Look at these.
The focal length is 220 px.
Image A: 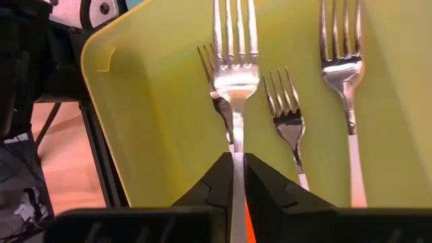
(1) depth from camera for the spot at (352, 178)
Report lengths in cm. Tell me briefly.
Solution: Looks like 15.5 cm.
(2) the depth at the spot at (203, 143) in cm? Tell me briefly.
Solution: About 18.9 cm from the camera.
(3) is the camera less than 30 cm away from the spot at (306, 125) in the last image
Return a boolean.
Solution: true
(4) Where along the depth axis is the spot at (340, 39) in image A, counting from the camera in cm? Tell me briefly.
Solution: 14.6 cm, roughly.
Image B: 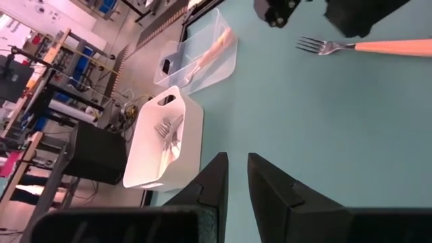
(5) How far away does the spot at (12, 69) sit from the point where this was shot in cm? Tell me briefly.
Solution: Approximately 249.3 cm.
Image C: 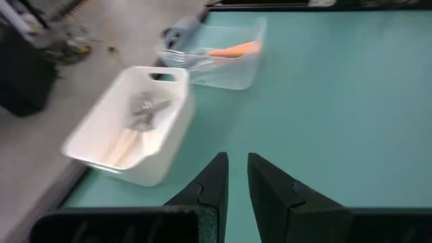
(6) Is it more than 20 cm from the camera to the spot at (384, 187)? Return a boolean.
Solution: true
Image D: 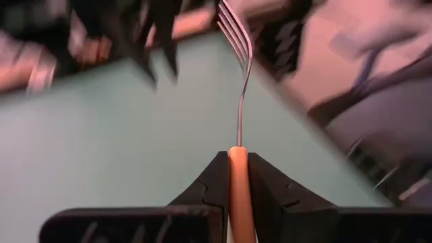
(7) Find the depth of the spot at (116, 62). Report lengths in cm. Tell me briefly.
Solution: Maybe 48.1 cm.
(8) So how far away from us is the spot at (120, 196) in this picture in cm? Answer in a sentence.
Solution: It's roughly 26.3 cm from the lens.
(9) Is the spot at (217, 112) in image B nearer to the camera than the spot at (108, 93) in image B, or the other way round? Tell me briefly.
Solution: Looks like the spot at (217, 112) in image B.
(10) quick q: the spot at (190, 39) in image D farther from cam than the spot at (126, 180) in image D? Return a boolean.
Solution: true
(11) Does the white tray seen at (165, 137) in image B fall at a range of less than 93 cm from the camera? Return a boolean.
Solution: true
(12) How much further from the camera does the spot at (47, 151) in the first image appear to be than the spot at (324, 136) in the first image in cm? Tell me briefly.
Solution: Around 10.1 cm, I think.
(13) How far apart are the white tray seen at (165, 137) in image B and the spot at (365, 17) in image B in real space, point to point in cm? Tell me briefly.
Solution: About 43.5 cm apart.
